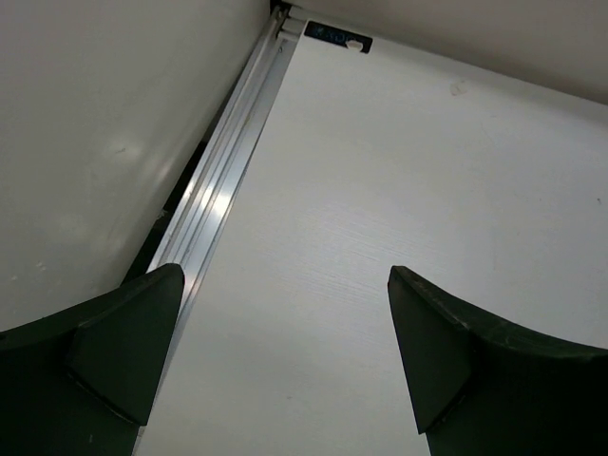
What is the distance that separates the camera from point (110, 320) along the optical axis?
0.096 m

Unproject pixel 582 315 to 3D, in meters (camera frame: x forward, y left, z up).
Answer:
(0.497, -0.386, -0.114)

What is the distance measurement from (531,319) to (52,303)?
1.914 feet

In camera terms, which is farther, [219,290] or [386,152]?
[386,152]

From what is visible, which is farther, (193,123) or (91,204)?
(193,123)

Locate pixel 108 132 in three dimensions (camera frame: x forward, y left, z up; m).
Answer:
(0.368, 0.187, 0.099)

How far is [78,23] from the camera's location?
0.280 m

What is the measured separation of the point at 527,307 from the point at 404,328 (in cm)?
46.5

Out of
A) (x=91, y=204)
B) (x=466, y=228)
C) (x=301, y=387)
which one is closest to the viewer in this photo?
(x=91, y=204)

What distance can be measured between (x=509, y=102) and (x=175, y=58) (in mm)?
498

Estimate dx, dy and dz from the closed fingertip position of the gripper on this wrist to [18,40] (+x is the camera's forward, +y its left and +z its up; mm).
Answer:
(90, 175, 141)

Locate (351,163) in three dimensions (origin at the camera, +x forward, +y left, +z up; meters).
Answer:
(0.547, -0.081, 0.099)

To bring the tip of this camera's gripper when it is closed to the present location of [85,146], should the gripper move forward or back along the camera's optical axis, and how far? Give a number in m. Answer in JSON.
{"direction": "forward", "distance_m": 0.194}

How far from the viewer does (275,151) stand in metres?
0.549

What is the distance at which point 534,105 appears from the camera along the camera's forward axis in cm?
57.8

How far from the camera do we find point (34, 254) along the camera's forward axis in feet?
1.096

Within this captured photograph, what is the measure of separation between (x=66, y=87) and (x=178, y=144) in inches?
9.33

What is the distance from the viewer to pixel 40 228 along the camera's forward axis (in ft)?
1.080

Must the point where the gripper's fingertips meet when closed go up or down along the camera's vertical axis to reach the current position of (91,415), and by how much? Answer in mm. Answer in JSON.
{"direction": "down", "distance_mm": 27}

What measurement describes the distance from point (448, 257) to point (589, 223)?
0.713 feet

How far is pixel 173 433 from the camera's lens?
450mm

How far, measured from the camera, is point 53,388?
7.4 cm

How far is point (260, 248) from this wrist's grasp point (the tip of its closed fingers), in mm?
365

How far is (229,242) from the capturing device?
1.683 feet

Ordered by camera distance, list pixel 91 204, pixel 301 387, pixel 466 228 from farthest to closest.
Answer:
pixel 466 228 → pixel 301 387 → pixel 91 204

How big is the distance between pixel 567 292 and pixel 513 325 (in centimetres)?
53.3
